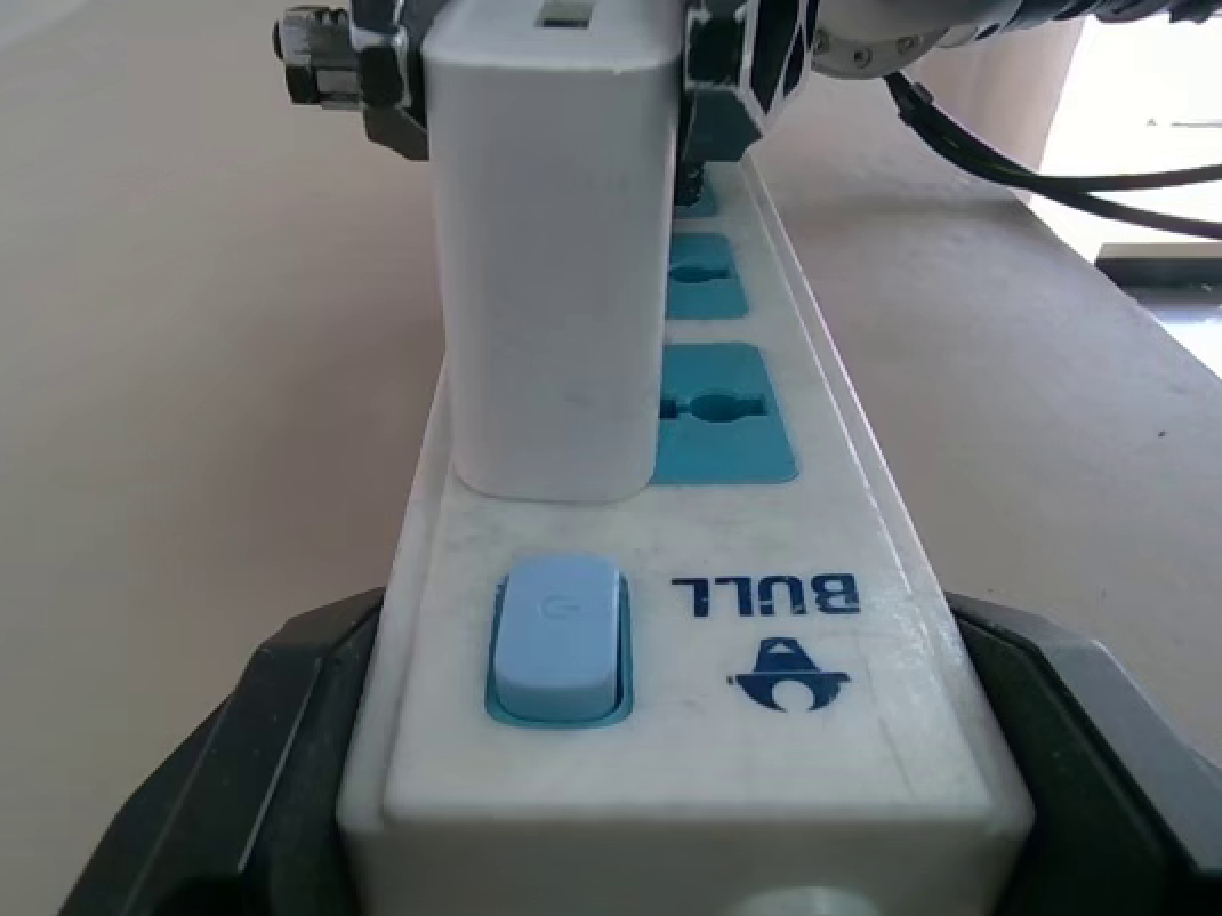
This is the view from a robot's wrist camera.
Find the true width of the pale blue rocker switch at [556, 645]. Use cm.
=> 1.2 centimeters
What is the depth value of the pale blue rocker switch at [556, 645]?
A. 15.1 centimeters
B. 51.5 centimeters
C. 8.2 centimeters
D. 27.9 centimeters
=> C
